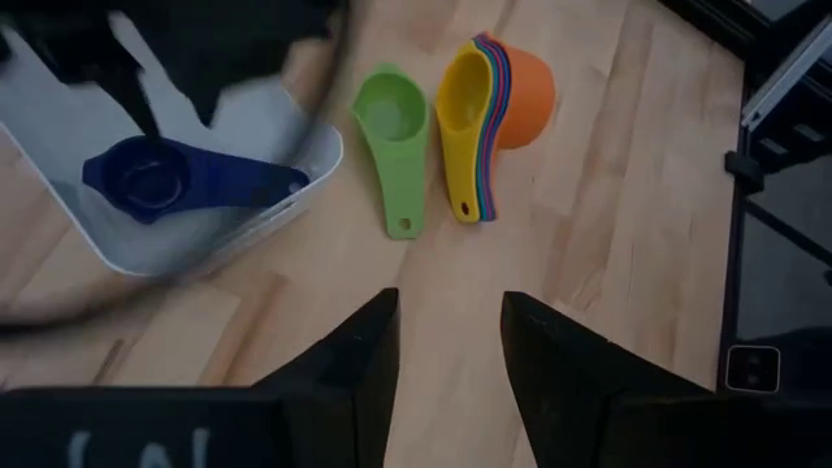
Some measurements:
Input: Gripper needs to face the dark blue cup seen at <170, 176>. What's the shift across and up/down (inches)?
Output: left: 6.6in, then up: 0.1in
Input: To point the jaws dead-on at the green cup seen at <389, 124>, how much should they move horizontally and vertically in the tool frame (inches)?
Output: left: 1.4in, then up: 1.0in
